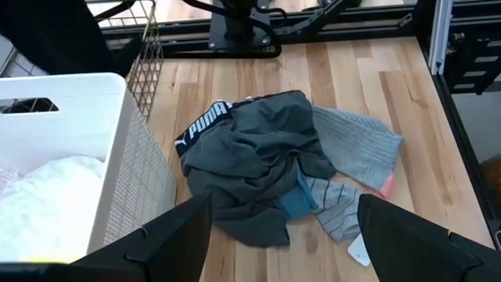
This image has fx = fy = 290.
Is moving up or moving down in the wrist cam view what aims the gripper at the white cloth at (34,228)?
A: up B: down
B
Tell me which way, left or right, the TCP should go for the dark grey cloth at (242,160).
A: left B: right
A
What about the basket at (96,127), within 21 cm of the jaw tips?
A: Yes B: No
B
Q: lateral offset of the white cloth at (34,228) from the end effector's fingertips.
A: 29.3 cm to the right B: 29.3 cm to the left
B
Please estimate how far the dark grey cloth at (242,160) lies ahead of the gripper tips along its pointing axis.
A: 15.5 cm B: 26.3 cm
B
